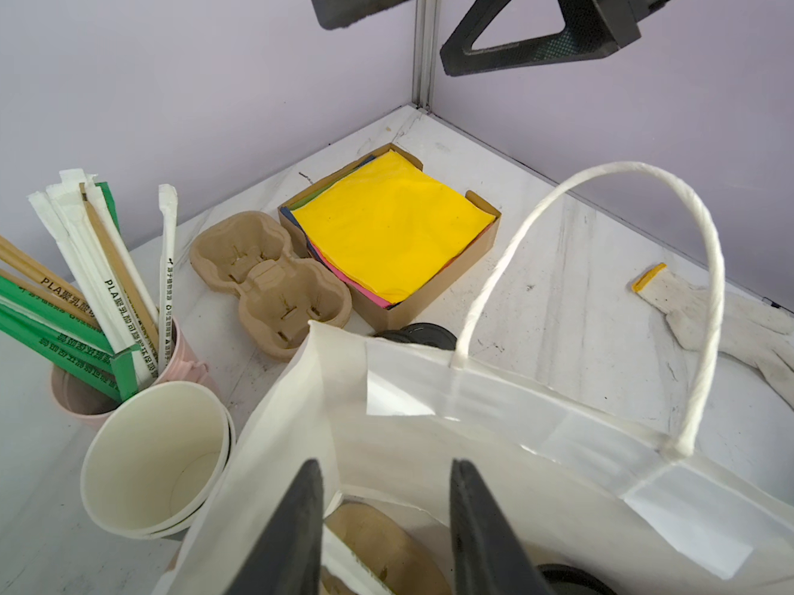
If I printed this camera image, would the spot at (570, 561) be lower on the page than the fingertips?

Yes.

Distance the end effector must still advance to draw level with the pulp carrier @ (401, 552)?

11.6 centimeters more.

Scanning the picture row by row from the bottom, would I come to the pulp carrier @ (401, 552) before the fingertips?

Yes.

